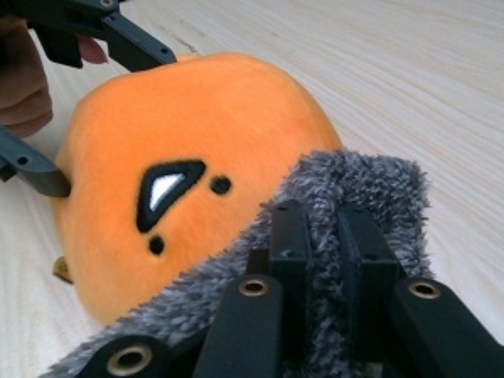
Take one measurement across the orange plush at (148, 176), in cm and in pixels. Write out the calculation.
Real size ≈ 11.0 cm
Edges: (62, 234), (294, 80)
Apparent size = sqrt((294 - 62)^2 + (234 - 80)^2) = 278 px
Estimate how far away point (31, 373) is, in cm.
16.3
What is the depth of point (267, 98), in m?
0.14
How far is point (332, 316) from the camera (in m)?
0.08
